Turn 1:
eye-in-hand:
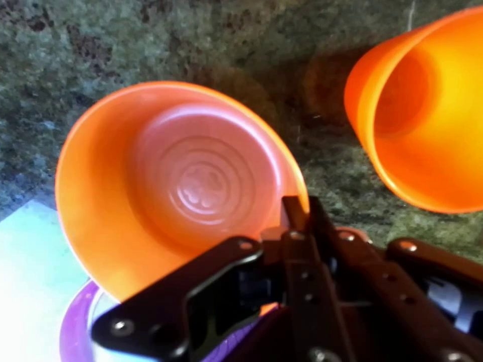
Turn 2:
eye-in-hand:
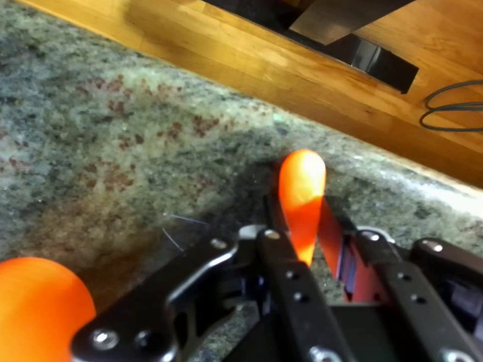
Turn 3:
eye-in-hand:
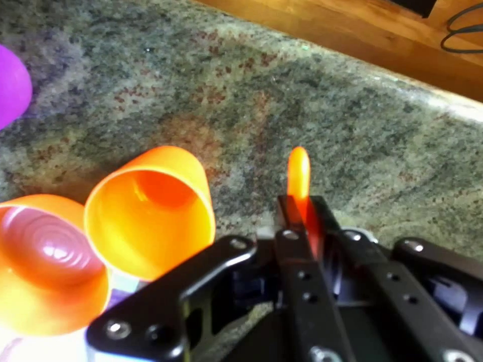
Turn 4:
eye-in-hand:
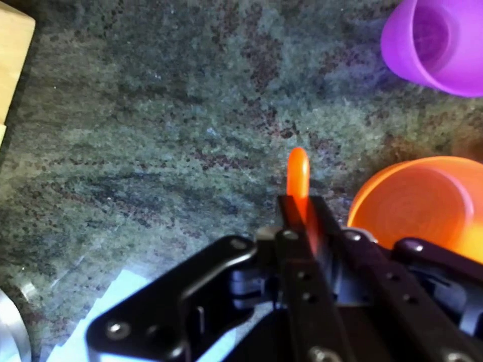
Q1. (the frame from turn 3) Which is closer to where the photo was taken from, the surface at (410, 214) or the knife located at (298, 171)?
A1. The knife located at (298, 171) is nearer the lens.

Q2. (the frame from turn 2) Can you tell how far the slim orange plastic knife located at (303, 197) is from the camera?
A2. Roughly 15.9 centimetres from the viewpoint.

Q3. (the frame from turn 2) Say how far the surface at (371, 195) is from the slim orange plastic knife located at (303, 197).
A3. 3.9 centimetres

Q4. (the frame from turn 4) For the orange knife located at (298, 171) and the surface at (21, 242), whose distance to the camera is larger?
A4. My answer is the surface at (21, 242).

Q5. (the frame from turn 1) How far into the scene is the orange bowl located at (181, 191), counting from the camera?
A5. Maybe 19.7 centimetres.

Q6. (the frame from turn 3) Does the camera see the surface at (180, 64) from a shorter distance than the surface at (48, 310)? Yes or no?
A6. yes

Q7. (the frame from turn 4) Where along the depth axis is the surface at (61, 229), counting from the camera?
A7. It's 32.3 centimetres away.

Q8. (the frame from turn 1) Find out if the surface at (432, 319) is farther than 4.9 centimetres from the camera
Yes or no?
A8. yes

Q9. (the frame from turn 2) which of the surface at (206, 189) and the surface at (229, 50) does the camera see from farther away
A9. The surface at (229, 50) is the more distant one.

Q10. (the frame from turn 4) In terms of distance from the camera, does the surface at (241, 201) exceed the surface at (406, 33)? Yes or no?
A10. yes

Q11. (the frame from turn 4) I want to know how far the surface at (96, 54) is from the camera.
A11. Looks like 28.5 centimetres.

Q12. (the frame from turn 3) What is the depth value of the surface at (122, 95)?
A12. 26.9 centimetres from the camera.

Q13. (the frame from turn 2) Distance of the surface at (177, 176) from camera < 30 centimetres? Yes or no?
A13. yes

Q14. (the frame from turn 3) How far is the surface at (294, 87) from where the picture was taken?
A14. 27.2 centimetres, roughly.

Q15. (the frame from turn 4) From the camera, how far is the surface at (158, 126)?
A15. Its depth is about 29.6 centimetres.

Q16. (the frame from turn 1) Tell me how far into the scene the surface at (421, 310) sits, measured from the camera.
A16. 8.5 centimetres.

